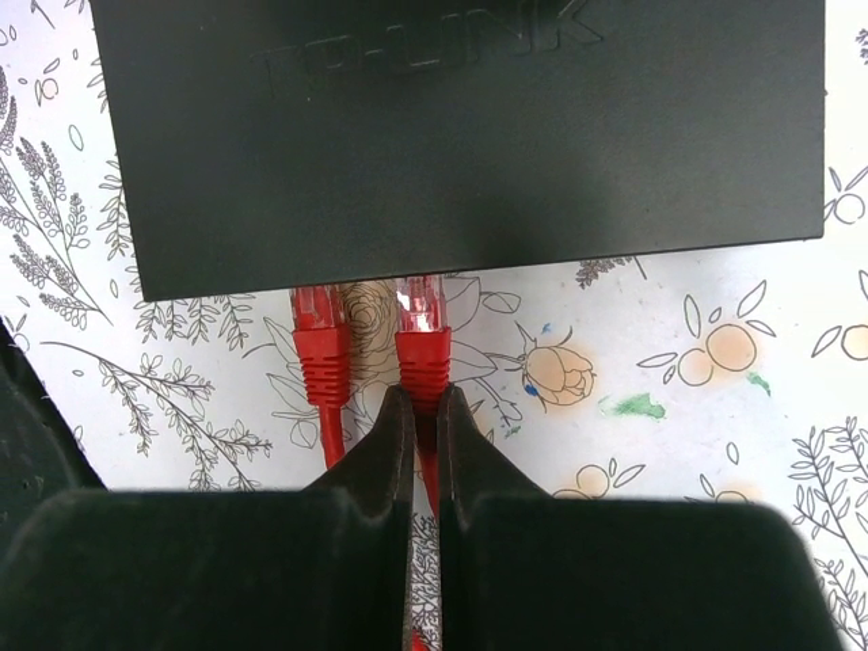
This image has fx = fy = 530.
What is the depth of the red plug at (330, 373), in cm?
14.1
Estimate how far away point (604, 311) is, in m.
0.14
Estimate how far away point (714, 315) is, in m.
0.14
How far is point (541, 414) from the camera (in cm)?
14.8
